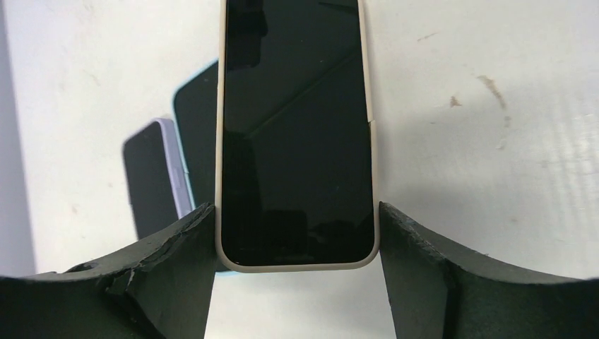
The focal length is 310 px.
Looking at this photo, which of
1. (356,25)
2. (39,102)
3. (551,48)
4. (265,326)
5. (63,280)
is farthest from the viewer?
(39,102)

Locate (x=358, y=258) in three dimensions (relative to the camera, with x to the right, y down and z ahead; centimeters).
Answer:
(2.3, 3.7, 13.1)

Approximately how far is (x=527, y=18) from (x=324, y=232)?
12.2 cm

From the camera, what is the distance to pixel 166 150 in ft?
0.787

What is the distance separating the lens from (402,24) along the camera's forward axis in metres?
0.150

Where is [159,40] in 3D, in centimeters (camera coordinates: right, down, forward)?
(-12.1, -11.1, 25.5)

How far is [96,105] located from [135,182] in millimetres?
120

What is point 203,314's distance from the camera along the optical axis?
0.117 m

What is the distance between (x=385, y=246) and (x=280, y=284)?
0.092 metres

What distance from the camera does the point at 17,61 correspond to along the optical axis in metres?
0.436

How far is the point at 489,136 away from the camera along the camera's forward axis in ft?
0.436

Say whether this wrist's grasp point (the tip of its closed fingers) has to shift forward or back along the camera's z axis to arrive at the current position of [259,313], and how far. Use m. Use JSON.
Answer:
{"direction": "forward", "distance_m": 0.058}

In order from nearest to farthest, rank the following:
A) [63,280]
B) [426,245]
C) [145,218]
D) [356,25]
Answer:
[63,280] < [426,245] < [356,25] < [145,218]

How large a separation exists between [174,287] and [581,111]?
15.8 cm

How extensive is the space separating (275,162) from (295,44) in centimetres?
6.0

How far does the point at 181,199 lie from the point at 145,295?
6.62 inches

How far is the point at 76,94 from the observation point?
0.339 m

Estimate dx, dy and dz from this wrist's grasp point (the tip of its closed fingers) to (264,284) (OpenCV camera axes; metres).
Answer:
(-0.025, 0.056, 0.055)

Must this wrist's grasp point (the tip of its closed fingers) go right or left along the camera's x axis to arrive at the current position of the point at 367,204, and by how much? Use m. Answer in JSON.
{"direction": "right", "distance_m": 0.029}

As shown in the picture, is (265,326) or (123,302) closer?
(123,302)

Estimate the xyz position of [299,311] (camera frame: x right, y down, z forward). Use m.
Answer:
(-0.003, 0.086, 0.190)

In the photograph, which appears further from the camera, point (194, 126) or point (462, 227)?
point (194, 126)

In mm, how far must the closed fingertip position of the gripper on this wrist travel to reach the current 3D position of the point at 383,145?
54

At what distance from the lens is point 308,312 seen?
0.186m

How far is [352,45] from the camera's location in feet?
0.495

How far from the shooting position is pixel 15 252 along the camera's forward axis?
47.3 cm

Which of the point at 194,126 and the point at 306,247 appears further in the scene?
the point at 194,126
